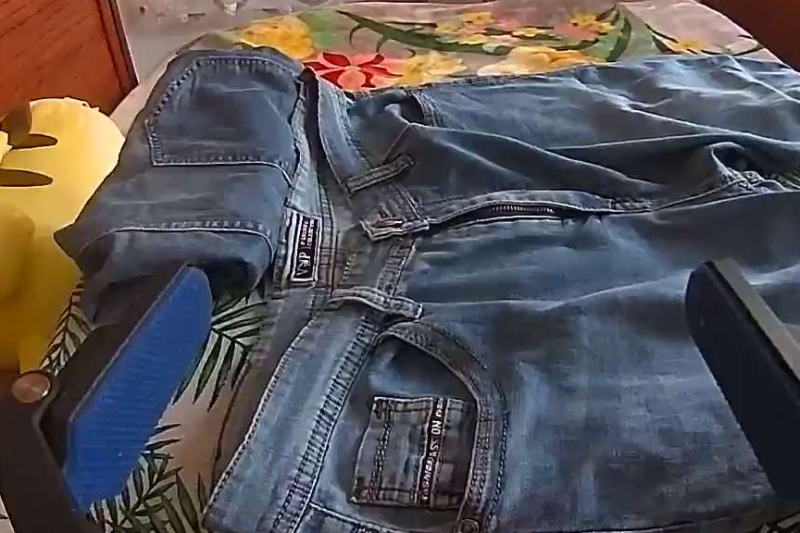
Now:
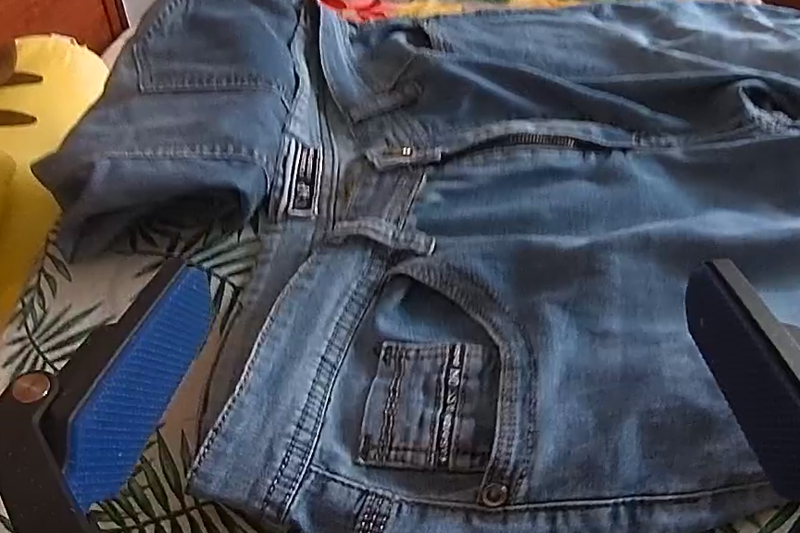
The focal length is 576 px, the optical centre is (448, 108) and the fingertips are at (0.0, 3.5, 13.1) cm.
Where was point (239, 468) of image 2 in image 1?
[248, 505]
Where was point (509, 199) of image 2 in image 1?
[491, 266]
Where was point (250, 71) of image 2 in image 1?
[254, 148]
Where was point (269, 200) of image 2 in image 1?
[273, 269]
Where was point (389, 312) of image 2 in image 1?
[381, 370]
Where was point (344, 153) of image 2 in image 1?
[342, 223]
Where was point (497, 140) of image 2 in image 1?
[481, 210]
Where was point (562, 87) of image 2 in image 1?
[544, 156]
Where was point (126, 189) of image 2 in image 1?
[143, 260]
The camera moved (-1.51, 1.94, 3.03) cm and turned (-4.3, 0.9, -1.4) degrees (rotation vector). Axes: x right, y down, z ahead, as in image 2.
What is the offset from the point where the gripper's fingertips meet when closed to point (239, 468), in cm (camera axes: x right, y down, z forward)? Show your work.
In image 1: (248, 505)
Lens distortion: too large to triangulate
Depth: about 16.7 cm
Right of the camera: about -7.5 cm
Down from the camera: about 13.0 cm
From the fingertips = (right, down, depth) - fingertips = (-7.5, 13.0, 16.7) - (0.0, 3.5, 13.1) = (-7.5, 9.5, 3.6) cm
Is that point where the fingertips would close? no
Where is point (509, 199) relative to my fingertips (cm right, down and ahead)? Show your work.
In image 1: (491, 266)
Lens distortion: small
Corrected for the turn = (491, 266) rotated by (4.3, -0.9, 1.4) degrees = (478, 221)
Disparity in x = 478 - 509 = -31 px
Pixels from centre = 478 - 448 = 30 px
Depth = (focal length * move right - pixels from centre * move ahead) / disparity = (576 * (-1.51) - 30 * 3.03) / (-31) = (-869.76 - 90.9) / (-31) = -960.66 / (-31) = 31.0 cm
Right of the camera = (x - centre x) * depth / focal length = (509 - 448) * 31.0 / 576 = 3.3 cm
Down from the camera = (y - centre y) * depth / focal length = (199 - 108) * 31.0 / 576 = 4.9 cm
From the fingertips = (right, down, depth) - fingertips = (3.3, 4.9, 31.0) - (0.0, 3.5, 13.1) = (3.3, 1.4, 17.9) cm
Is that point where the fingertips would close? no
